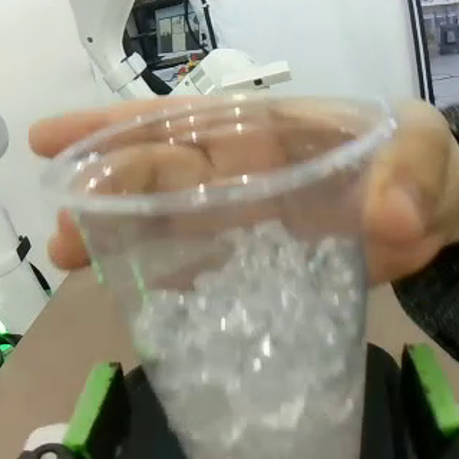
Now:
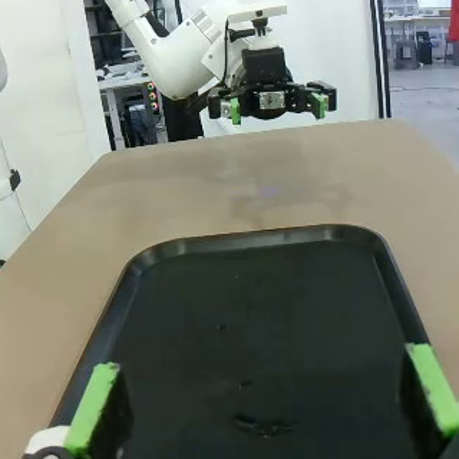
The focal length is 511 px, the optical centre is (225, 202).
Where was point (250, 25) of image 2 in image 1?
[251, 90]
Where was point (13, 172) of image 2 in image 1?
[22, 240]
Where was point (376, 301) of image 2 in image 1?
[377, 454]
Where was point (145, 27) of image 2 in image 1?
[141, 89]
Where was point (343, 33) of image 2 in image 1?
[380, 33]
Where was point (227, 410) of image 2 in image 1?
out of view
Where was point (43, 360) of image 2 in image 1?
out of view
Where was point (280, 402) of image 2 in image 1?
out of view
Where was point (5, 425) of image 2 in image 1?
out of view
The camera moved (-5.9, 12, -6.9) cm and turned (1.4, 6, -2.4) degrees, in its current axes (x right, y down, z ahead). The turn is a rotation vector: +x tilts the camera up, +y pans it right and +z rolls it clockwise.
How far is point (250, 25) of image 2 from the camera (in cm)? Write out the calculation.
Same point in image 1: (251, 90)
Lens distortion: too large to triangulate
Depth by eye ≈ 62.0 cm
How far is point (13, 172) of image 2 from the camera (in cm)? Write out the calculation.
Same point in image 1: (22, 240)
Lens distortion: too large to triangulate
Depth by eye ≈ 84.8 cm
